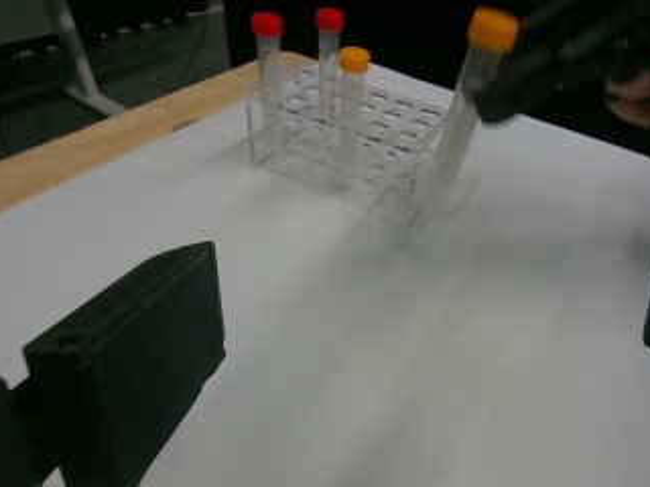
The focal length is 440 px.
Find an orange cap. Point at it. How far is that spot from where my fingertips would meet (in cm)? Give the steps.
Where the fingertips would meet: at (429, 273), depth: about 11.4 cm
Orange cap: at (492, 33), depth: about 19.6 cm
Ahead = object depth - fingertip depth = 19.6 - 11.4 = 8.2 cm
Right of the fingertips: about 3.5 cm
Down from the fingertips: about -10.1 cm
Straight-line distance = sqrt(ahead^2 + right^2 + down^2) = sqrt(8.2^2 + 3.5^2 + (-10.1)^2) = 13.5 cm
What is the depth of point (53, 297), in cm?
27.3
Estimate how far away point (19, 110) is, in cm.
150.7
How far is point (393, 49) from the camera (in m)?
1.161
